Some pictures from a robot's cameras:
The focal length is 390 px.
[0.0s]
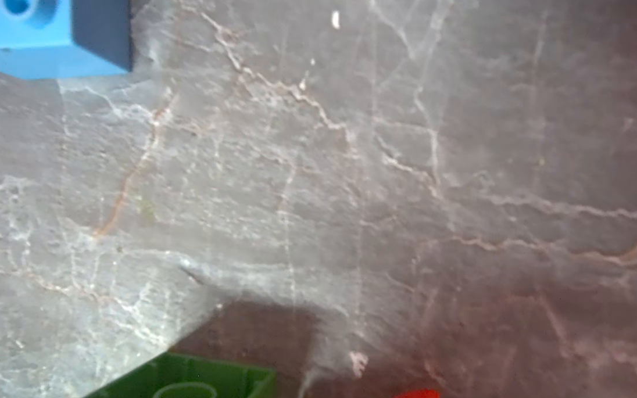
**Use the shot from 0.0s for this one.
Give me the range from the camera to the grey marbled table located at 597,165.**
85 mm

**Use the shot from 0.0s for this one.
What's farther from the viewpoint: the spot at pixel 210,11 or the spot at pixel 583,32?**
the spot at pixel 210,11

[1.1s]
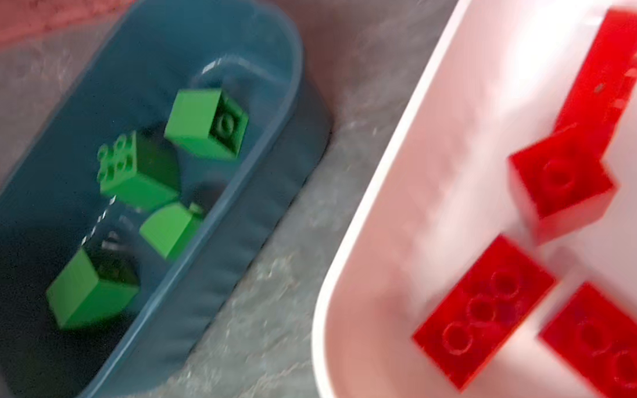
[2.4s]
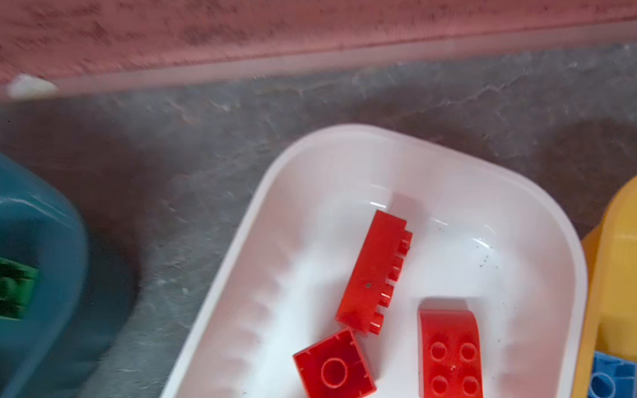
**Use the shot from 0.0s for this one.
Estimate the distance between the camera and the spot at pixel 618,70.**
85 mm

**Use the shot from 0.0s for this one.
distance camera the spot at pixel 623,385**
81 mm

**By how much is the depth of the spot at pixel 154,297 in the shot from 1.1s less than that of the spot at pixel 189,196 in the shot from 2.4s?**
89 mm

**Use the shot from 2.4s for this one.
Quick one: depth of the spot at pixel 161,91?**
325 mm

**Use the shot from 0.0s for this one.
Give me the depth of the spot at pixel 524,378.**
86 mm

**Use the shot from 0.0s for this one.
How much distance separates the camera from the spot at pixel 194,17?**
110 mm

